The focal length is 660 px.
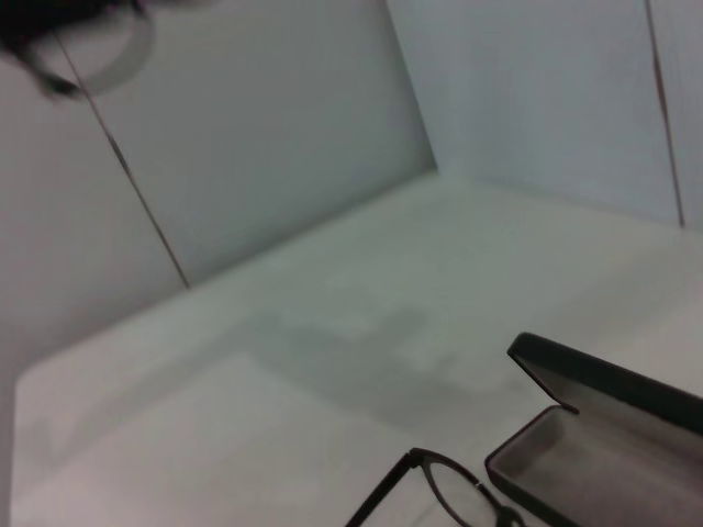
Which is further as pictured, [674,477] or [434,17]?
[434,17]

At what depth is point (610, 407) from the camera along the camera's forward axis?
35.8cm

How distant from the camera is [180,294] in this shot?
2.713 feet

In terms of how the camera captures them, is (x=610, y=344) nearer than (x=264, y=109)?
Yes

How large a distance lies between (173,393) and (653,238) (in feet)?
1.526

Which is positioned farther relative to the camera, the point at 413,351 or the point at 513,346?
the point at 413,351

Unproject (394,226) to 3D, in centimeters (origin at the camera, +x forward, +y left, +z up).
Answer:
(81.3, -4.4, 4.7)

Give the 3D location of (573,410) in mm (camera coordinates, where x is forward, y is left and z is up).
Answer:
(411, -132, -89)

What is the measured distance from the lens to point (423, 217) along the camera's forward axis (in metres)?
0.811

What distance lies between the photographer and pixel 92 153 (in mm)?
772

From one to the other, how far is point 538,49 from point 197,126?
40.8 cm

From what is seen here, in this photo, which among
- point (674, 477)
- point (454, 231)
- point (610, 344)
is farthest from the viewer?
point (454, 231)

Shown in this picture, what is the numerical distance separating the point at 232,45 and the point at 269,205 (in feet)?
0.675

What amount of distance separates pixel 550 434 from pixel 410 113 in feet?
2.048

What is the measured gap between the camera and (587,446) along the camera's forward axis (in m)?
0.399

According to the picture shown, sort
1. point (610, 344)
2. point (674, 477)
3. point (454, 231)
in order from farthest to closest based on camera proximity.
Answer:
point (454, 231)
point (610, 344)
point (674, 477)

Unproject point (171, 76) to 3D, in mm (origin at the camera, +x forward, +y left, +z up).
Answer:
(789, 220, 223)

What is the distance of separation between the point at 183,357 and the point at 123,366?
0.235 ft

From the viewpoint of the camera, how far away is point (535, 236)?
684mm

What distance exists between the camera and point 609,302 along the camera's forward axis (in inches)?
21.54

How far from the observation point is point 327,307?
0.681 m

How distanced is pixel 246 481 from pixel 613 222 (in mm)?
427

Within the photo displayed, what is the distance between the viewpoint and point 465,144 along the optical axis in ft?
2.873
